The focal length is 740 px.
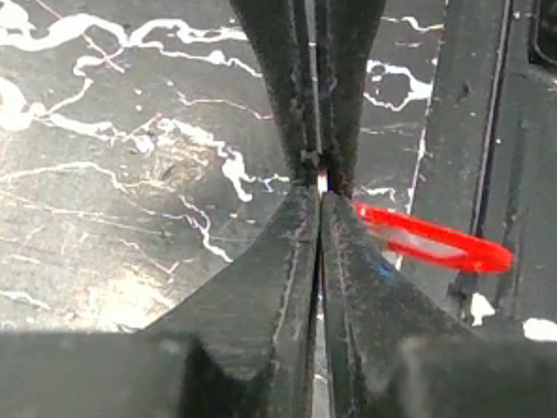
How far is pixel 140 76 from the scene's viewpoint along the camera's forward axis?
1.111ft

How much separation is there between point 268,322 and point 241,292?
0.011m

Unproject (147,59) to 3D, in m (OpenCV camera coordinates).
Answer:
(-0.060, -0.070, 0.341)

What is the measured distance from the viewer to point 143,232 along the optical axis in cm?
31.5

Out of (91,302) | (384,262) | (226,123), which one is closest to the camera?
(384,262)

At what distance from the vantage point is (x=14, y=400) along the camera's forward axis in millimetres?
35

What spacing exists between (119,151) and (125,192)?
0.020 meters

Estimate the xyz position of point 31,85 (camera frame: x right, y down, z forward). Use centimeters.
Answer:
(-11.1, -5.6, 33.4)

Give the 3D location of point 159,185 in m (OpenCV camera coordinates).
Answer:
(-0.051, -0.011, 0.322)

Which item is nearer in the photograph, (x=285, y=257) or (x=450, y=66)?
(x=285, y=257)

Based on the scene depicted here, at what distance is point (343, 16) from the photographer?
0.118 m

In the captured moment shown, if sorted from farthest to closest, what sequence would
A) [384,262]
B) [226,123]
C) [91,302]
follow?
[226,123] → [91,302] → [384,262]

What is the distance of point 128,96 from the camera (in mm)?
335

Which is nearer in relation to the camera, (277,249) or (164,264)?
(277,249)

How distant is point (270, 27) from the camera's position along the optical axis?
0.120m

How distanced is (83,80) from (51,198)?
0.057 meters

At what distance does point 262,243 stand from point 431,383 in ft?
0.263

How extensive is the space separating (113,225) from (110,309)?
3.5cm

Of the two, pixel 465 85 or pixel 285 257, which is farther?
pixel 465 85

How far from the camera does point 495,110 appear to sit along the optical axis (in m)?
0.347

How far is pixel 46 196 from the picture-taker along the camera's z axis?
0.318 meters

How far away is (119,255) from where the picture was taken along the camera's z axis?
0.311 metres
